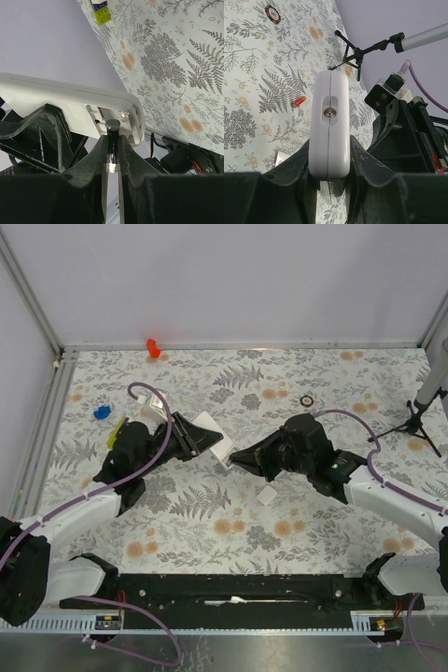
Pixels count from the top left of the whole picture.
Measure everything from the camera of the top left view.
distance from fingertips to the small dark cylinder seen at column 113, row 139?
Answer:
Approx. 1.1 centimetres.
